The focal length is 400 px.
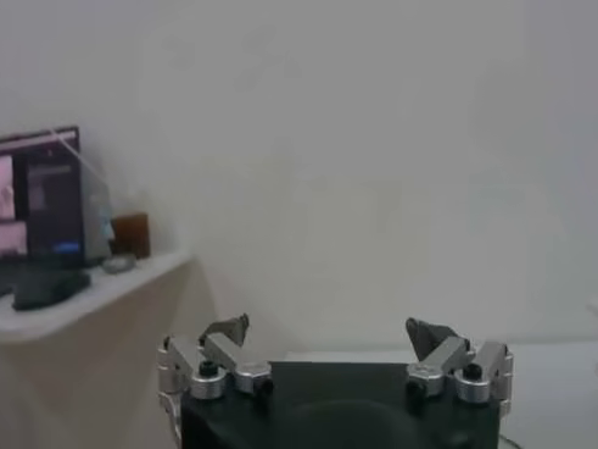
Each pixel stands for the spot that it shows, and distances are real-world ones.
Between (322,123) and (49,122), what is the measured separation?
549 millimetres

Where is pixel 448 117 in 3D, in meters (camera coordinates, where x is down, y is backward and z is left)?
(-0.166, -0.617, -0.235)

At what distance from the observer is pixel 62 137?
761 millimetres

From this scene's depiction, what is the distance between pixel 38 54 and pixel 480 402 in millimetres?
947

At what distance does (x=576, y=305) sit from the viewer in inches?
23.77

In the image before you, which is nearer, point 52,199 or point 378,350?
point 378,350

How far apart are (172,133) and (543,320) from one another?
707 mm

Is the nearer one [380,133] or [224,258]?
[380,133]

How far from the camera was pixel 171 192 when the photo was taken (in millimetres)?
755

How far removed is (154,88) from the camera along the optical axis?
0.736m

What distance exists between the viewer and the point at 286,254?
0.714 metres

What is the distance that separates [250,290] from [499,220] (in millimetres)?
443

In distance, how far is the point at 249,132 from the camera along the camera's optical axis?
27.65 inches

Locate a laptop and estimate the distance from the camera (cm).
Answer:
(5, 195), 79.5 cm

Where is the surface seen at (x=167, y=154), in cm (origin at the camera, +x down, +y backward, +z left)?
(-12.9, -74.7, 24.2)

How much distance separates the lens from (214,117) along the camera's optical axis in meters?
0.715

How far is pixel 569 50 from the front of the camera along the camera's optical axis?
1.848 ft
